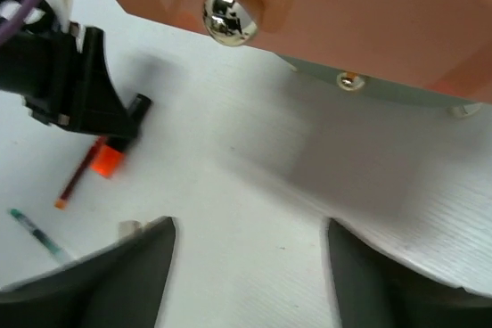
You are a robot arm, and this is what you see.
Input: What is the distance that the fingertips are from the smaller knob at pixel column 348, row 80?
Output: 0.163 metres.
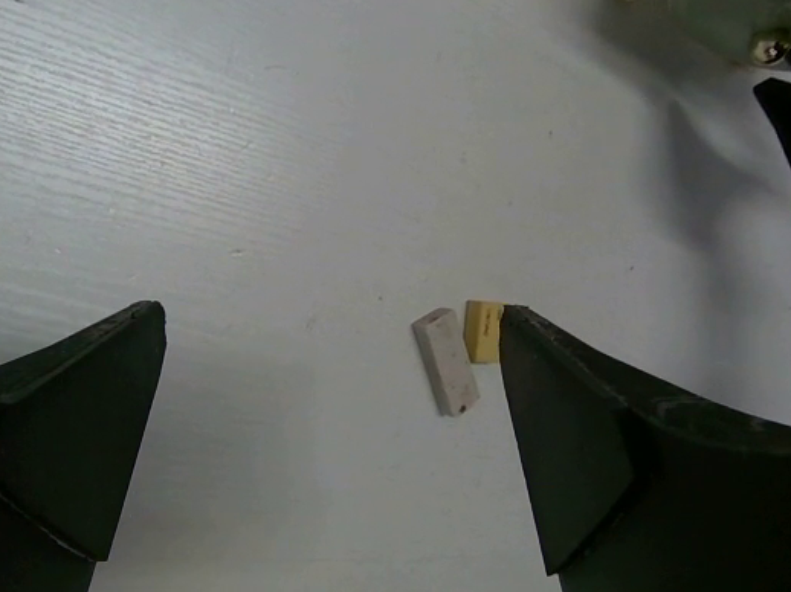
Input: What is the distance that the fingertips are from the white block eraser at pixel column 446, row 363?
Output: 0.171 metres.
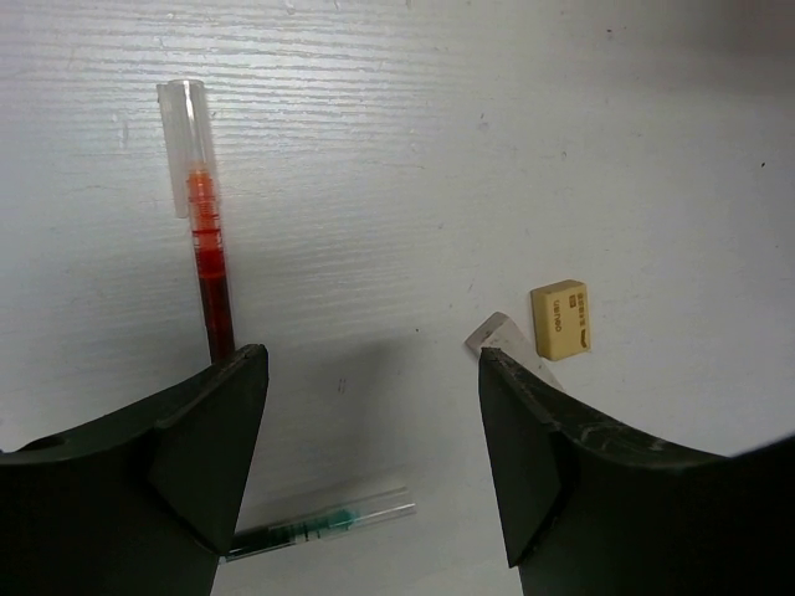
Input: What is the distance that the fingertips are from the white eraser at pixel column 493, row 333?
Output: 0.079 metres.
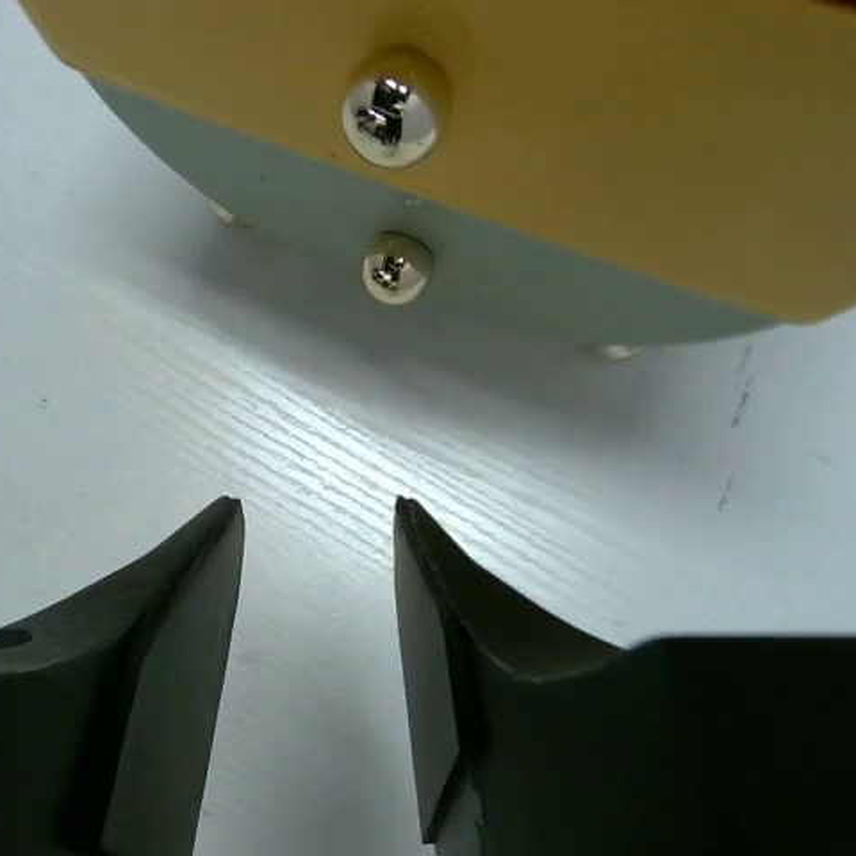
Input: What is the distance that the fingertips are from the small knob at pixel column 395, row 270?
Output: 0.096 metres.
